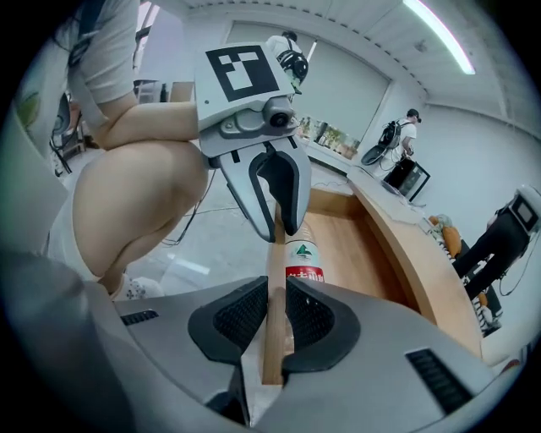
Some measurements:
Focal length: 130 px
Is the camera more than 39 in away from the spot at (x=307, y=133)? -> yes
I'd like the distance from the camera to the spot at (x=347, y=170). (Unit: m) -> 2.608 m
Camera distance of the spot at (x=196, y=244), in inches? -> 20.2 in
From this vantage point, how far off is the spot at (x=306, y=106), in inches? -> 80.9 in
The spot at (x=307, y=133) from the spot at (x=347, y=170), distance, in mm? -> 1229 mm
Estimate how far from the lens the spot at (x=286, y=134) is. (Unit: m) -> 0.127 m
